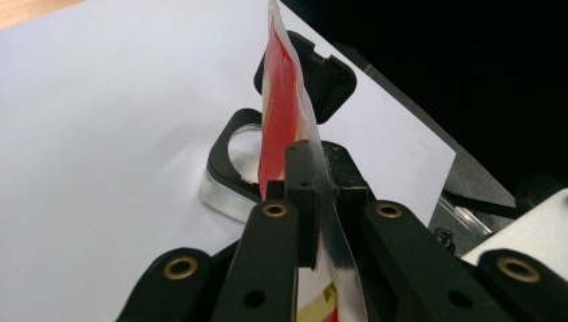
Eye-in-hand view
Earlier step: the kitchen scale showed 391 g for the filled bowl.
[request] distance camera the thin foil at pixel <338, 244>
(in cm)
[reply] 8.1 centimetres
[request] Could you estimate how far point <162, 183> is from the camera? (in cm)
[reply] 28.4 centimetres
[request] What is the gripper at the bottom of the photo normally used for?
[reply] It is used for grasping and holding objects.
[request] What's the camera's distance to point <109, 77>? (in cm)
[reply] 31.2 centimetres
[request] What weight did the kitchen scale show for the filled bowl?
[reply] 391 g
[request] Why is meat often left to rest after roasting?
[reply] Resting helps the meat keep more of its juices when it is cut.
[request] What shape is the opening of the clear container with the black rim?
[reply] The opening looks round.
[request] I'd like to know the distance between point <299, 192> and point <352, 180>. (in cm)
[reply] 1.8 centimetres
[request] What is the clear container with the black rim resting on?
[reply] It is resting on a white surface.
